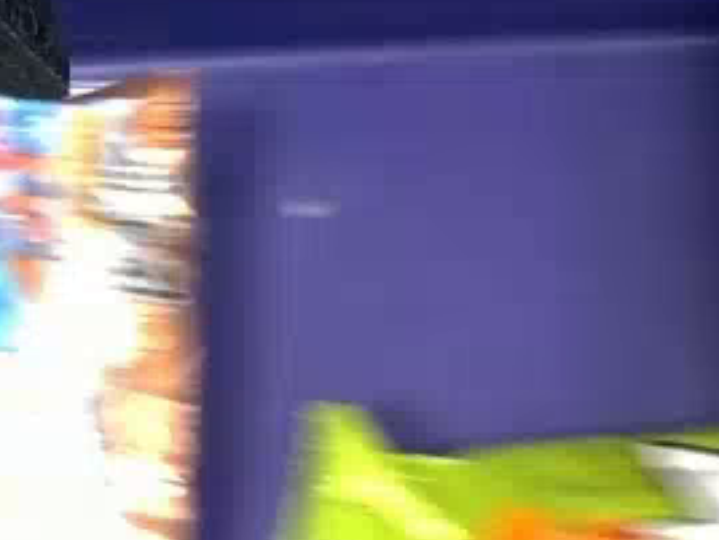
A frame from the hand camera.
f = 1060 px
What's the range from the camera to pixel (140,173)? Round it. About 33 centimetres
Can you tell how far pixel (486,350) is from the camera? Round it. About 34 centimetres
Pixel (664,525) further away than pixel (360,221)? No
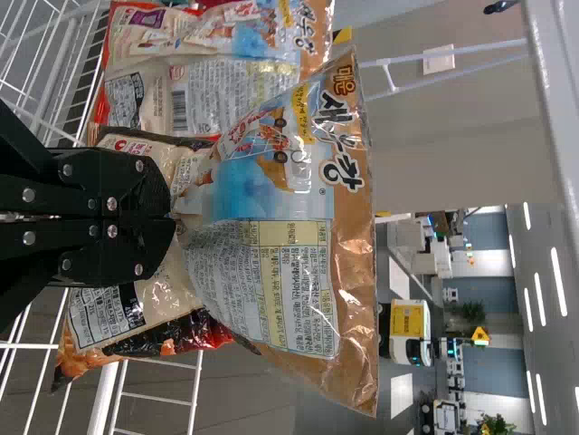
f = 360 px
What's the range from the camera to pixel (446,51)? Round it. About 139 centimetres
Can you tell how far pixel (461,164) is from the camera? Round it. About 152 centimetres
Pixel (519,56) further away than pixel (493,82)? No
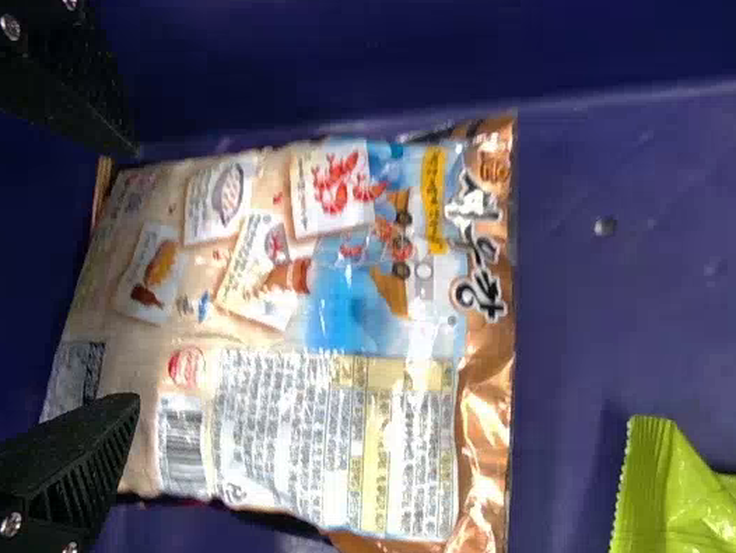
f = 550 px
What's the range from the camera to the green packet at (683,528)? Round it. About 16 centimetres
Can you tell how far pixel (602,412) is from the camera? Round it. About 21 centimetres
